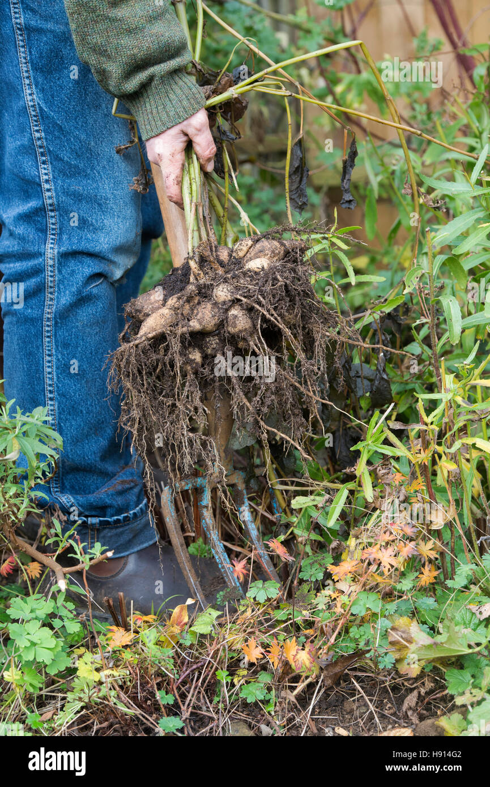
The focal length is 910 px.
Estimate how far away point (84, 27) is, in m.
1.244
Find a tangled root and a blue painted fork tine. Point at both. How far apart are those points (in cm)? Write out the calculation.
Tangled root: pixel (228, 353), depth ≈ 126.6 cm
Blue painted fork tine: pixel (215, 538), depth ≈ 136.1 cm
Offset across the image ≈ 27.4 cm
Depth offset = 136.1 − 126.6 = 9.5 cm
Total distance = √(offset across the image² + depth offset²) = √(27.4² + 9.5²) = 29.0 cm
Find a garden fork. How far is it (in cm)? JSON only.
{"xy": [221, 441], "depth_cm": 136.6}
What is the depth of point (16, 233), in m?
1.374
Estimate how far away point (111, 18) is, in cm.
124.1
